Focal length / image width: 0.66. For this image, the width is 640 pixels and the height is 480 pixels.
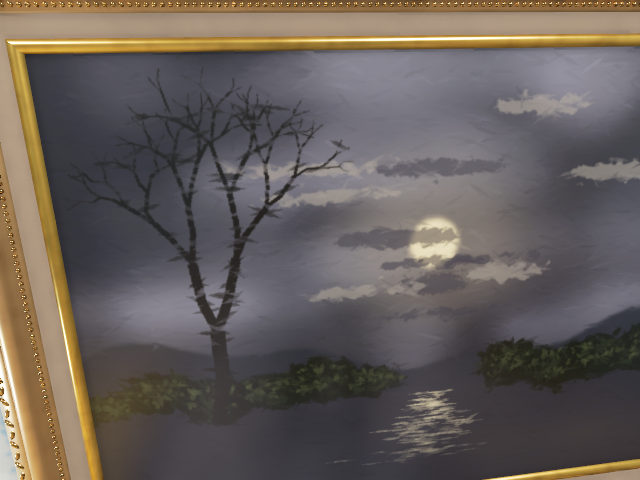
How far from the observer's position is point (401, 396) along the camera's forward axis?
1.711ft

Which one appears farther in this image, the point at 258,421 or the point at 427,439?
the point at 427,439

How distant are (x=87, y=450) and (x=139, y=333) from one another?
0.498 feet

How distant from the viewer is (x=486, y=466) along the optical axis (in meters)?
0.563

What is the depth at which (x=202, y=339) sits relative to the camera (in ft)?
1.548

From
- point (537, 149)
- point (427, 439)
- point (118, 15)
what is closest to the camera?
point (118, 15)

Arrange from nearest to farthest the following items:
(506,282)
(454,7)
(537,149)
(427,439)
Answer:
(454,7) → (537,149) → (506,282) → (427,439)

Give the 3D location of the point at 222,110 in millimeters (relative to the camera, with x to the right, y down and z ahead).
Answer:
(-95, -127, 418)

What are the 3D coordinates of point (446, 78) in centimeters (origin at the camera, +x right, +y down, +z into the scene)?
(13.0, -16.6, 43.8)

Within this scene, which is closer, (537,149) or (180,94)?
(180,94)

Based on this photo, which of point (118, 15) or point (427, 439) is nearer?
point (118, 15)

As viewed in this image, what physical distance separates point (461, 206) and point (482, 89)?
0.124 metres

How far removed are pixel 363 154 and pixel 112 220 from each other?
0.866 ft

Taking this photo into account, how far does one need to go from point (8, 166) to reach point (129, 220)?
0.379ft

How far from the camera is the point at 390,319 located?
0.495m

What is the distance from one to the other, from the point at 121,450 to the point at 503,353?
0.466 metres

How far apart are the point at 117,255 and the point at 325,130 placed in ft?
0.816

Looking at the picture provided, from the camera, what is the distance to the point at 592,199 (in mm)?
491

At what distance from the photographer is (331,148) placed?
0.440 m

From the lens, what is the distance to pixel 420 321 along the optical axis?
500mm

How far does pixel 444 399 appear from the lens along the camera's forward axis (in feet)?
1.740

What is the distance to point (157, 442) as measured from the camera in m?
0.495

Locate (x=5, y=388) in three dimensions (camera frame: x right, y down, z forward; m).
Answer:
(-0.323, 0.152, 0.439)
